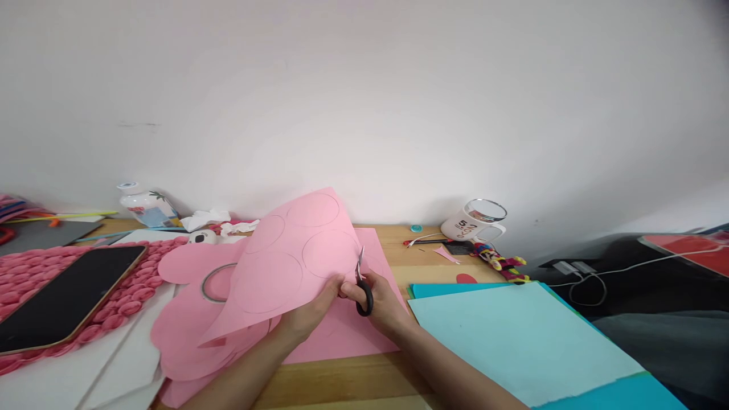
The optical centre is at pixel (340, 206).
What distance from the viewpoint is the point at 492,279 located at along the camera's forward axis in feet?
1.241

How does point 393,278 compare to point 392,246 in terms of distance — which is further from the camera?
point 392,246

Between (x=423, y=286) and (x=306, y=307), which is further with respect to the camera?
(x=423, y=286)

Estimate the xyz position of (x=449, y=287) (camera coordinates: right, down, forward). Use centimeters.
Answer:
(21.0, 20.7, 34.9)

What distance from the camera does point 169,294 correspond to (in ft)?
0.888

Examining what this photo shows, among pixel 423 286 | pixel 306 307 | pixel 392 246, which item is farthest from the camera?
pixel 392 246

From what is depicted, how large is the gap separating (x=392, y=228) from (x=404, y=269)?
0.485 ft

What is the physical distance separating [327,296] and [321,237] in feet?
0.316

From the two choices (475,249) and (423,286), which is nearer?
(423,286)

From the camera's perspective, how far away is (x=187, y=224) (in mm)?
395

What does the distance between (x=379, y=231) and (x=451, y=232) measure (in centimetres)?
18.2

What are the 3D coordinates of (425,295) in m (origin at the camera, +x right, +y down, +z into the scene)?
(0.154, 0.214, 0.328)

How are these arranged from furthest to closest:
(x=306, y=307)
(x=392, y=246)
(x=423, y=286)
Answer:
(x=392, y=246) → (x=423, y=286) → (x=306, y=307)

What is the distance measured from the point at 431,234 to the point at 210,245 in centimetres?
50.8

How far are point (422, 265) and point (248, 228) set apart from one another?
16.06 inches

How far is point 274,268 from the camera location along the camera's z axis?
8.82 inches

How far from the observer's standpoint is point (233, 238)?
1.261 feet

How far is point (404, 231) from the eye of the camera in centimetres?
48.5

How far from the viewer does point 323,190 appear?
1.049 feet

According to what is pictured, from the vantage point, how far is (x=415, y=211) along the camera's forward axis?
57.0 cm

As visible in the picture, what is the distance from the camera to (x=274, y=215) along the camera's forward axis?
0.311 m

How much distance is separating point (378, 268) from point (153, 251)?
1.353ft

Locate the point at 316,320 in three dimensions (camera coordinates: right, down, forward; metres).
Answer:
(-0.028, 0.174, 0.208)
